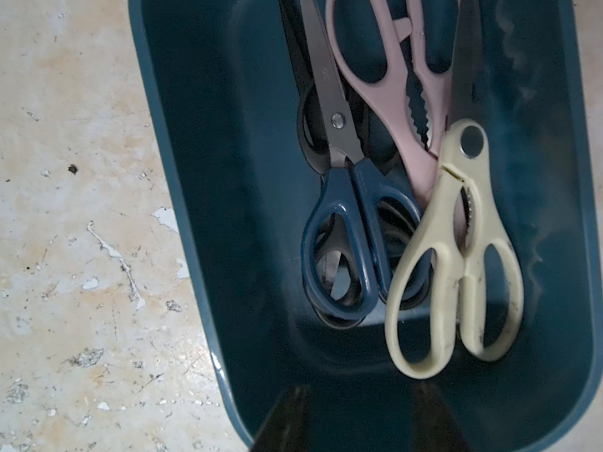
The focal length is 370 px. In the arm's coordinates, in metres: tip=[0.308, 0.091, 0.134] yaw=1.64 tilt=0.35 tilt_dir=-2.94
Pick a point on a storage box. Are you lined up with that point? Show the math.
Storage box: at (186, 102)
Spot straight below the gripper: (360, 284)
Gap right in the picture ~ -0.076 m
Gap up in the picture ~ 0.080 m
Picture right, in the arm's axes = (cos(yaw), sin(yaw)) = (cos(1.64), sin(1.64)) = (-0.069, 0.998)
Picture up, in the arm's axes = (-sin(yaw), cos(yaw)) = (-0.998, -0.069)
Move = gap right * picture right + gap up * picture up = -0.076 * (-0.069, 0.998) + 0.080 * (-0.998, -0.069) = (-0.075, -0.081) m
New position = tip + move = (0.308, 0.091) + (-0.075, -0.081) = (0.233, 0.010) m
Length of the move = sqrt((-0.075)**2 + (-0.081)**2) = 0.110 m
Lined up (within 0.02 m)? 0.110 >= 0.02, so no
